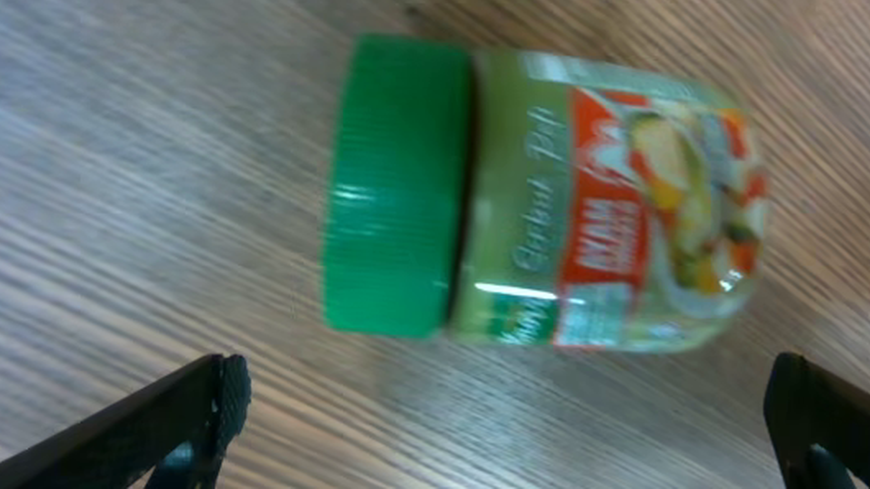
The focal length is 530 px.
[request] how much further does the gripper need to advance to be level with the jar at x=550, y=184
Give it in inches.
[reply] 0.5
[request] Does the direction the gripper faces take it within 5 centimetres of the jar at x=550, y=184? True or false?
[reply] true
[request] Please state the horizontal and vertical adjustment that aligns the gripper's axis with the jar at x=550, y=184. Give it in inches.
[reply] 0.4 to the right, then 1.3 up
